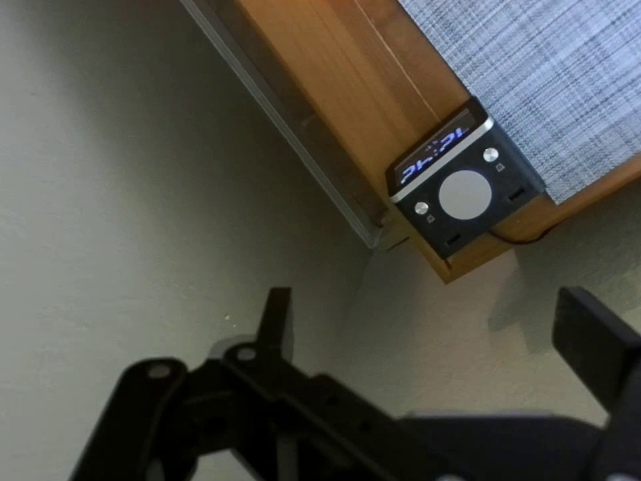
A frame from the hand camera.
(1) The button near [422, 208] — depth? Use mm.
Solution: Roughly 387mm from the viewpoint.
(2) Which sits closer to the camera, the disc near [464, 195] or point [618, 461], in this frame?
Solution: Point [618, 461] is nearer the lens.
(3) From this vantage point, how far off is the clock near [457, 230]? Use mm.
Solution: The depth is 388mm.
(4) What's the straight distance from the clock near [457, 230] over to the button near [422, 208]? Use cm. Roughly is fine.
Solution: About 3cm.
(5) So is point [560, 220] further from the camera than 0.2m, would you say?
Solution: yes
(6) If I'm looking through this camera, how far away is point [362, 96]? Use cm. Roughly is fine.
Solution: Its depth is about 43cm.
